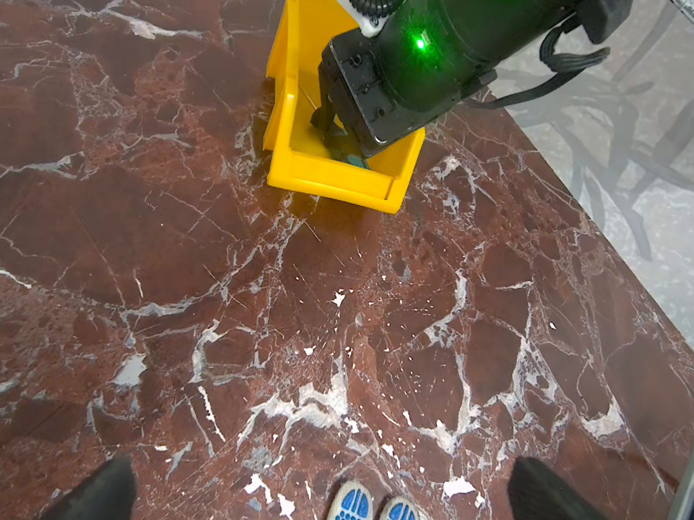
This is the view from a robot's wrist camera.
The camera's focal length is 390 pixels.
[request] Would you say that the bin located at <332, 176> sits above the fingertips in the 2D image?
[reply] yes
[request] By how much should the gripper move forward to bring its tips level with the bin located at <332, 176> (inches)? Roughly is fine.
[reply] 9 inches
